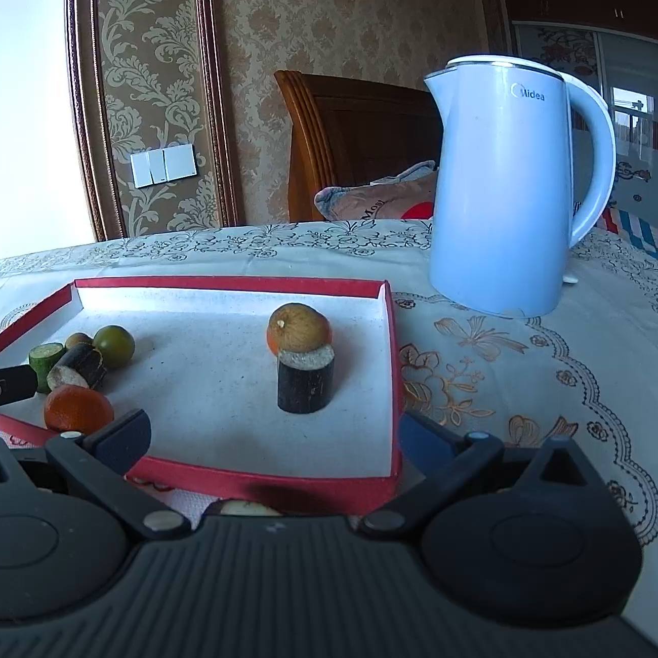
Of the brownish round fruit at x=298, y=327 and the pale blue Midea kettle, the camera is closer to the brownish round fruit.
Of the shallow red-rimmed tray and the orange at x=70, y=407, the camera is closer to the orange.
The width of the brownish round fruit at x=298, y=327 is 3.4 centimeters.
